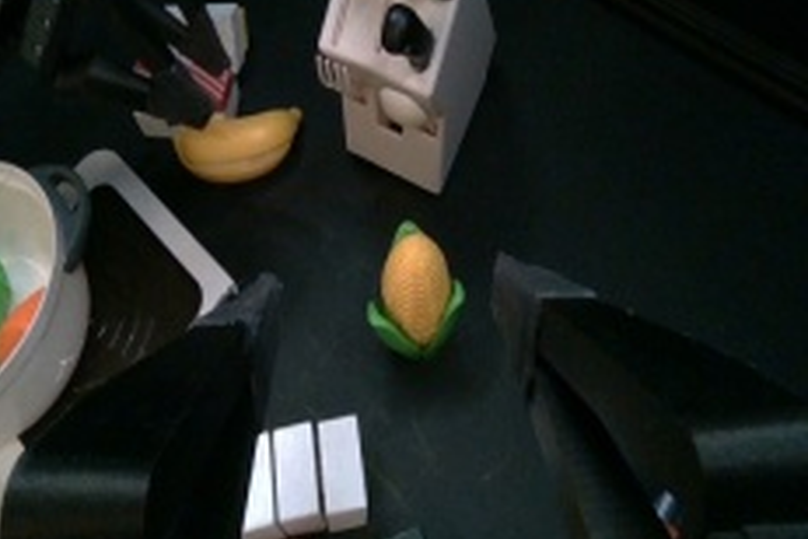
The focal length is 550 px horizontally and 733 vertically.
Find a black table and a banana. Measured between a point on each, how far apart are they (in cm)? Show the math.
Black table: pixel (662, 204), depth ≈ 37.3 cm
Banana: pixel (236, 141), depth ≈ 38.9 cm
Difference in the image plane ≈ 29.6 cm
Depth difference = 38.9 − 37.3 = 1.6 cm
Straight-line distance = √(difference in the image plane² + depth difference²) = √(29.6² + 1.6²) = 29.6 cm
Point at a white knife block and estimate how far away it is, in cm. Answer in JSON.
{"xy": [358, 22], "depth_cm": 30.9}
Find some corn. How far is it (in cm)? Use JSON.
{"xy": [417, 295], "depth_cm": 29.6}
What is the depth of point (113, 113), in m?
0.453
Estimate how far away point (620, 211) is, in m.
0.374
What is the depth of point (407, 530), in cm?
30.2
